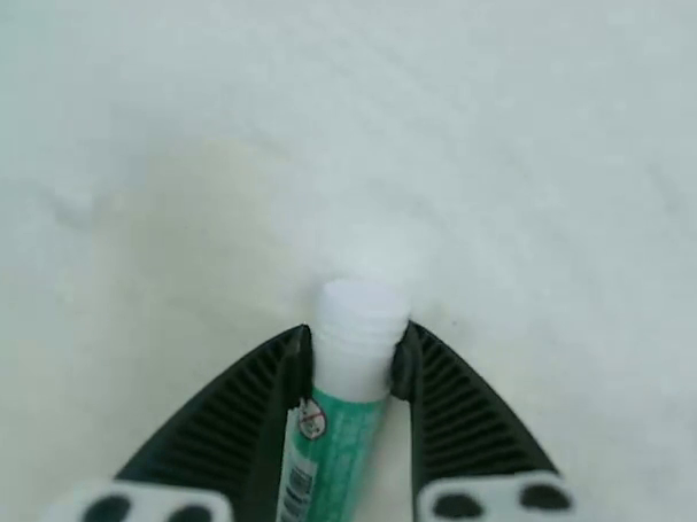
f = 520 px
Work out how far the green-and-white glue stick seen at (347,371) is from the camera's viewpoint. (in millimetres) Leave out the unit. 126
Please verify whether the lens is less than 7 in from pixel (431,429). Yes.
